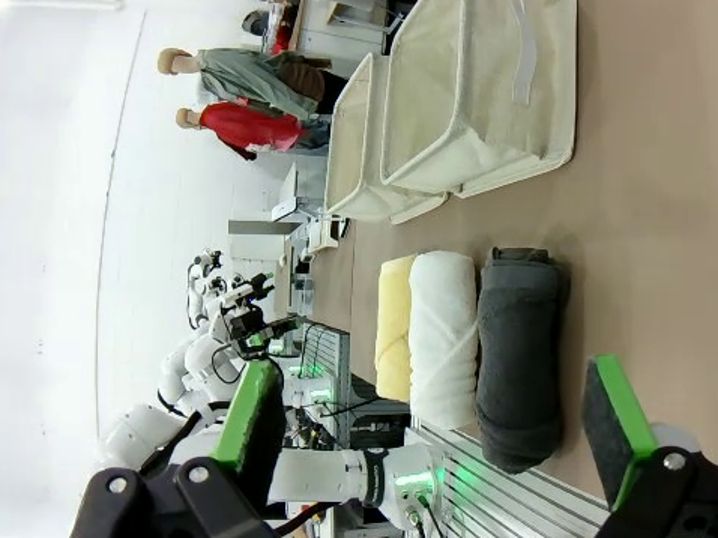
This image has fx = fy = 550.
**Question:** To put the dark grey towel seen at (517,400) at the image centre by sliding the object itself, should it move left or right?
**Answer:** left

**Question:** To push the dark grey towel seen at (517,400) out of the shot without it ever being centred, should the camera turn left or right?
**Answer:** left

